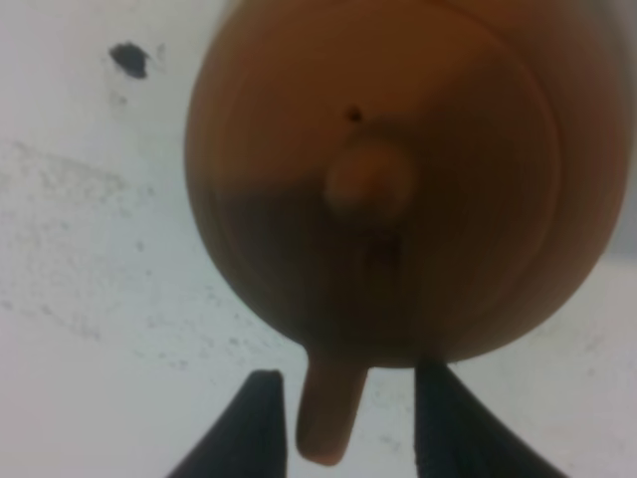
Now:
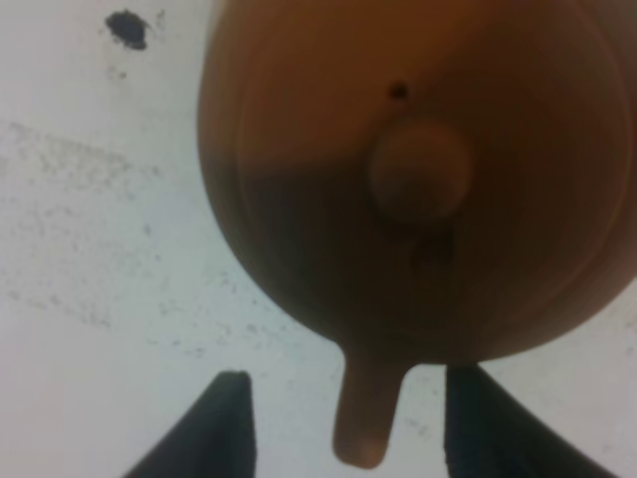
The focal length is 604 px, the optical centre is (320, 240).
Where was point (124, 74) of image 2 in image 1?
[125, 100]
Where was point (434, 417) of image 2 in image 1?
[405, 433]
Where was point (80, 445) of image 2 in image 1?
[64, 454]
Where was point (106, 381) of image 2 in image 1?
[93, 391]
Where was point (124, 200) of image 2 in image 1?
[119, 217]
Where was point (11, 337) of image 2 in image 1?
[3, 345]
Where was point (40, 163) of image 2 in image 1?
[40, 180]
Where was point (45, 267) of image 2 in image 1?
[39, 279]
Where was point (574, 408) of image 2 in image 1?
[537, 426]
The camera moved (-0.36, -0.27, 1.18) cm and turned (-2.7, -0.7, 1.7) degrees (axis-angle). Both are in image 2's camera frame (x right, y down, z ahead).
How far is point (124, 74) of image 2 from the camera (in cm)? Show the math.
Same point in image 1: (125, 100)
Lens distortion: small
With the camera's turn undone = (125, 100) rotated by (2.7, 0.7, -1.7) degrees = (126, 76)
Parallax in x = 126 - 124 = 2 px, too small to triangulate
Depth ≈ 17.3 cm
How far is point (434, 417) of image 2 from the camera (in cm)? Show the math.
Same point in image 1: (405, 433)
Lens distortion: small
With the camera's turn undone = (405, 433) rotated by (2.7, 0.7, -1.7) degrees = (417, 400)
Parallax in x = 417 - 434 = -17 px
Pixels from centre = 417 - 320 = 97 px
Depth = (focal length × move right - pixels from centre × move ahead) / parallax = (604 × (-0.36) - 97 × 1.18) / (-17) = (-217.44 - 114.46) / (-17) = -331.9 / (-17) = 19.5 cm
